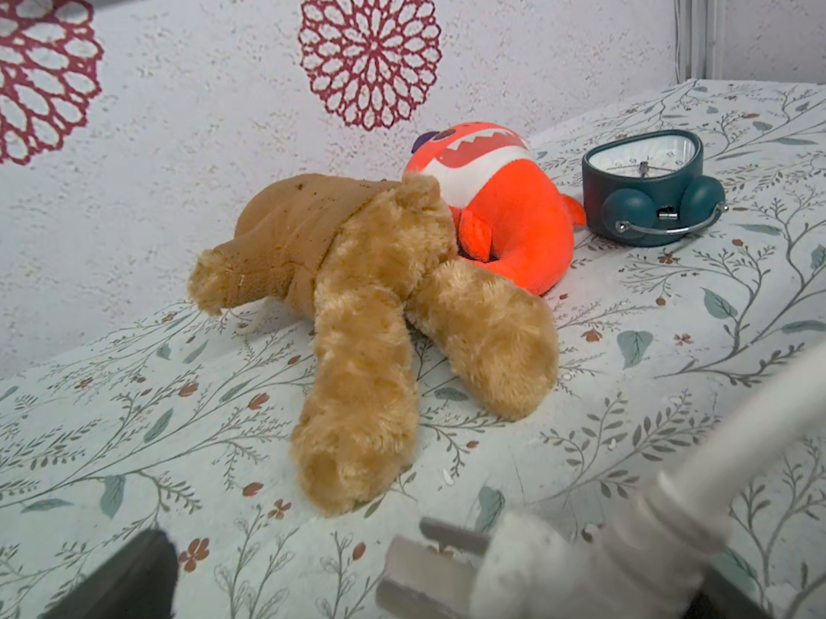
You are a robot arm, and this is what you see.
how far left or right do the fingers have to go to be in line with the brown plush toy at x=348, y=247
Left by 4.0 cm.
Would the gripper still be short of the brown plush toy at x=348, y=247 after advancing 46 cm in the direction it points?
No.
